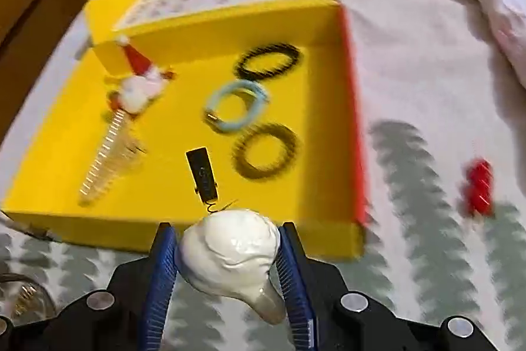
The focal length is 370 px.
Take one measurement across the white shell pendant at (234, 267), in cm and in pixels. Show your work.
True span ≈ 2.9 cm
Edges: (180, 272), (272, 265)
Apparent span = √((272 - 180)² + (272 - 265)²) = 92 px
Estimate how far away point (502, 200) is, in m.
0.235
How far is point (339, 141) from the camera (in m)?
0.307
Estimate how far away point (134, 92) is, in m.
0.388
